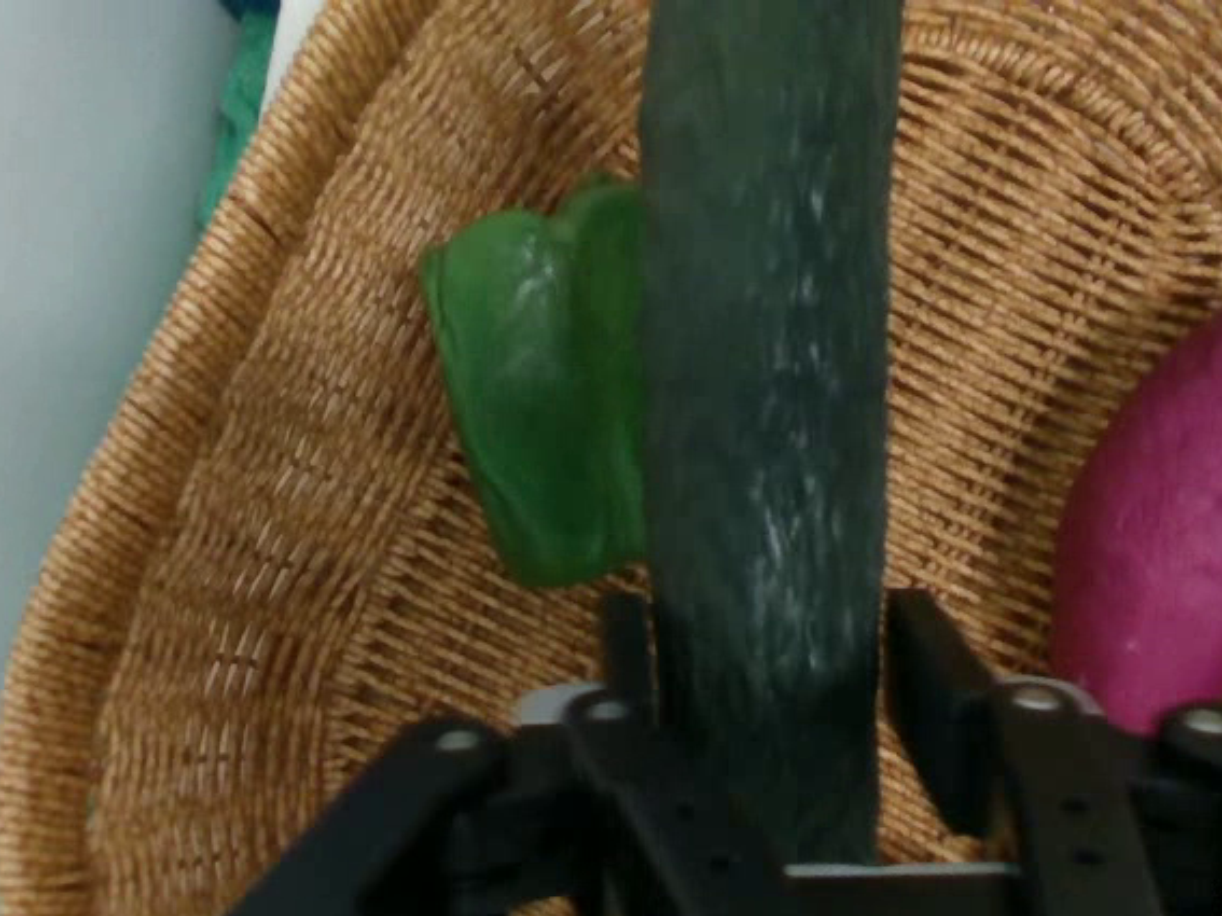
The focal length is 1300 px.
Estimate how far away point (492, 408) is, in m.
0.282
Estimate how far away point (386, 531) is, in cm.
31.3
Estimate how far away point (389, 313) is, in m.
0.310
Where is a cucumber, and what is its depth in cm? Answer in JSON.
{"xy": [772, 410], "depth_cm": 16.2}
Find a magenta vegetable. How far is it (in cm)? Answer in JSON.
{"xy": [1151, 552], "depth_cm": 25.6}
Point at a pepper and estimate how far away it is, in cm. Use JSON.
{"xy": [537, 410], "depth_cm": 28.0}
